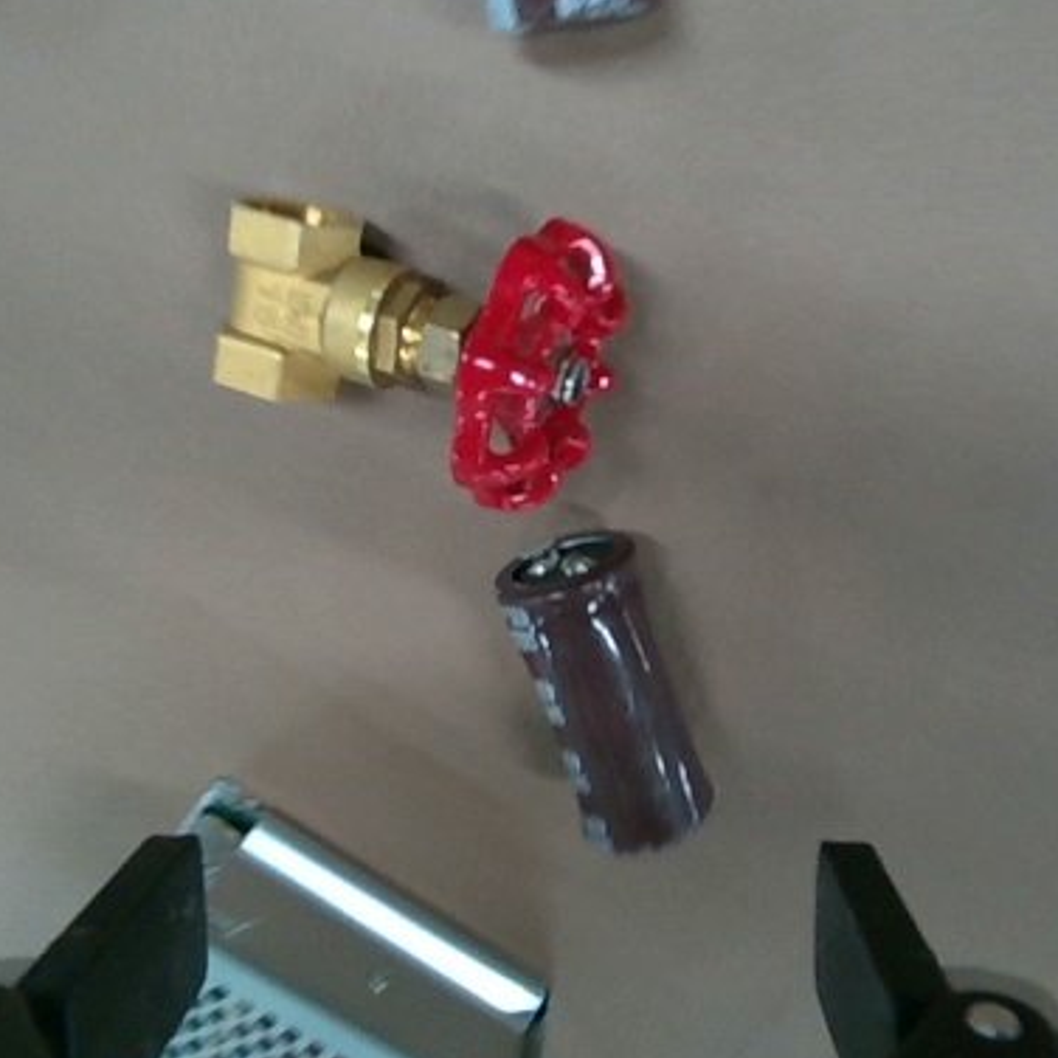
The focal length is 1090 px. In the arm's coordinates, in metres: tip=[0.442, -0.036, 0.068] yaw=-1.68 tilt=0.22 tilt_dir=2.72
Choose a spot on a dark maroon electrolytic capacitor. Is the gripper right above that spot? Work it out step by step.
Dark maroon electrolytic capacitor: at (572, 595)
Where the gripper would land: (543, 726)
Error right in the picture ≈ 0.006 m
Error up in the picture ≈ 0.028 m
Picture right, in the arm's axes = (cos(yaw), sin(yaw)) = (cos(-1.68), sin(-1.68)) = (-0.109, -0.994)
Picture up, in the arm's axes = (-sin(yaw), cos(yaw)) = (0.994, -0.109)
Move = error right × picture right + error up × picture up = 0.006 × (-0.109, -0.994) + 0.028 × (0.994, -0.109) = (0.027, -0.009) m
Goal = tip + move = (0.442, -0.036) + (0.027, -0.009) = (0.469, -0.045) m
Length of the move = √(0.027² + (-0.009)²) = 0.028 m
Lined up (within 0.02 m)? 0.028 ≥ 0.02, so no
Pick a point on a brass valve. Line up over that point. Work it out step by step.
Brass valve: at (327, 313)
Where the gripper would land: (543, 726)
Error right in the picture ≈ -0.037 m
Error up in the picture ≈ 0.082 m
Picture right, in the arm's axes = (cos(yaw), sin(yaw)) = (cos(-1.68), sin(-1.68)) = (-0.109, -0.994)
Picture up, in the arm's axes = (-sin(yaw), cos(yaw)) = (0.994, -0.109)
Move = error right × picture right + error up × picture up = -0.037 × (-0.109, -0.994) + 0.082 × (0.994, -0.109) = (0.086, 0.028) m
Goal = tip + move = (0.442, -0.036) + (0.086, 0.028) = (0.528, -0.008) m
Length of the move = √(0.086² + 0.028²) = 0.090 m
Already lined up (within 0.02 m)? 0.090 ≥ 0.02, so no
